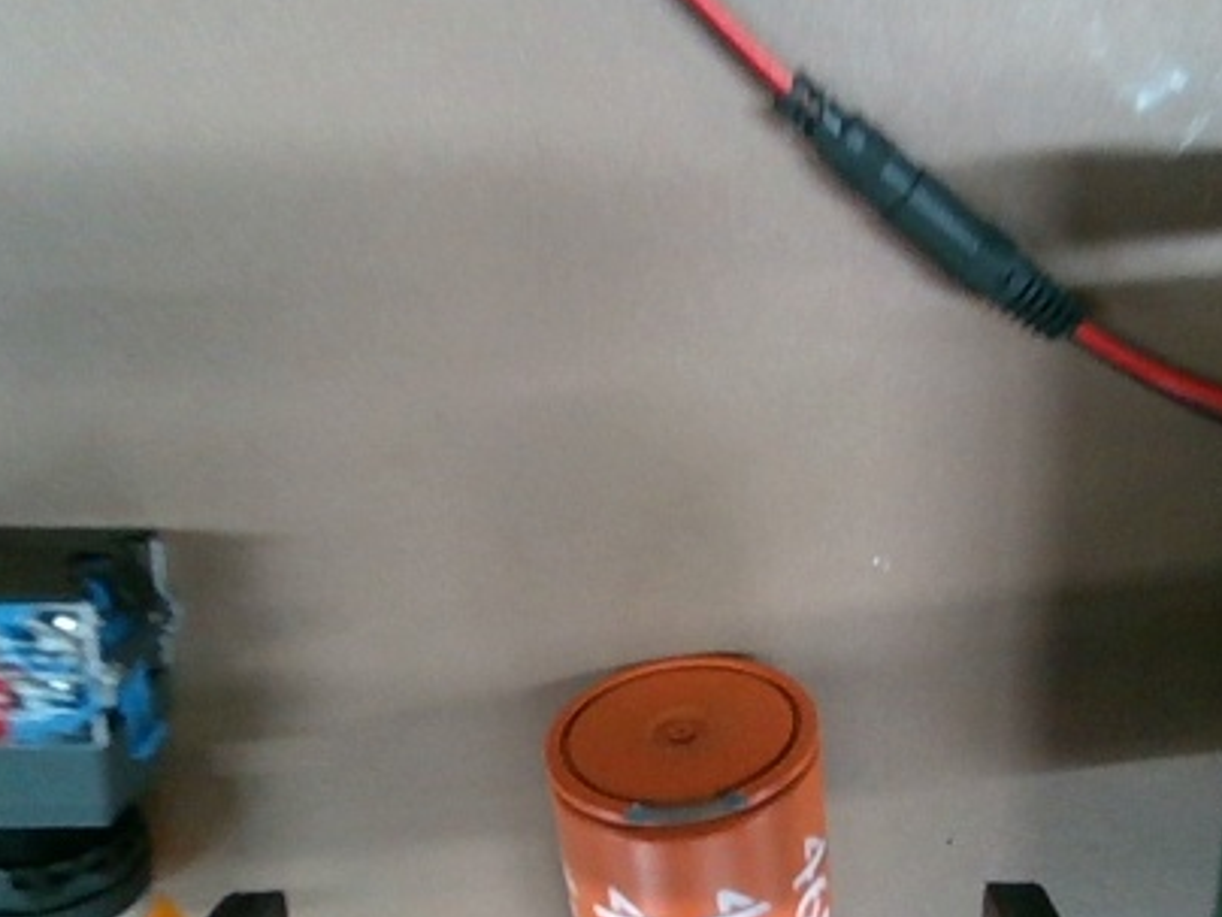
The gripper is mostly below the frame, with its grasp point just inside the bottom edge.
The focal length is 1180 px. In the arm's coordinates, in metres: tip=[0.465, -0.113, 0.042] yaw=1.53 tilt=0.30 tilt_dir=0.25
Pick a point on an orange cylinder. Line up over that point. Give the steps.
Orange cylinder: pixel (685, 761)
Spot straight below the gripper: (640, 852)
Offset right in the image: about 0.008 m
Offset up in the image: about 0.007 m
Image right, in the arm's axes = (cos(yaw), sin(yaw)) = (cos(1.53), sin(1.53)) = (0.041, 0.999)
Image up, in the arm's axes = (-sin(yaw), cos(yaw)) = (-0.999, 0.041)
Move = offset right * image right + offset up * image up = 0.008 * (0.041, 0.999) + 0.007 * (-0.999, 0.041) = (-0.007, 0.008) m
Target = tip + move = (0.465, -0.113) + (-0.007, 0.008) = (0.458, -0.105) m
Distance to move = sqrt((-0.007)^2 + 0.008^2) = 0.011 m
Lined up before the move (within 0.02 m)? 0.011 < 0.02, so yes
